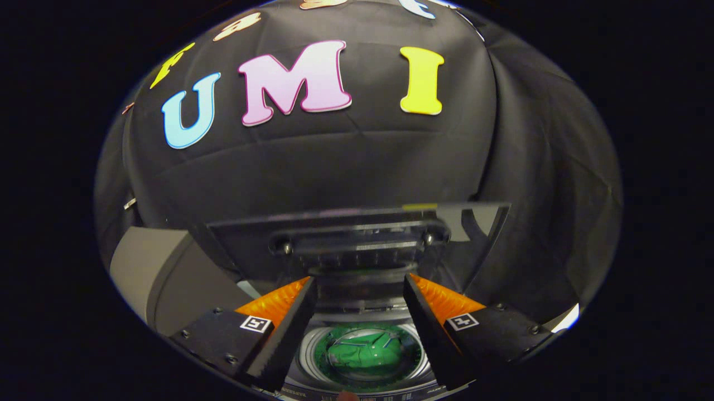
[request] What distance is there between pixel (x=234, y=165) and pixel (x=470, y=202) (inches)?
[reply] 39.3
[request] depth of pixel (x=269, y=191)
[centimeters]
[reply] 59.7
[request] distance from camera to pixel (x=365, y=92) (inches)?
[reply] 17.5
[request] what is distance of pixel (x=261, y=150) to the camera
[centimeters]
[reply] 50.6
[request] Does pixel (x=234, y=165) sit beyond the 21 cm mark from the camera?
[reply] Yes
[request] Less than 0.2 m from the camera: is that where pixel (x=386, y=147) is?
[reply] No
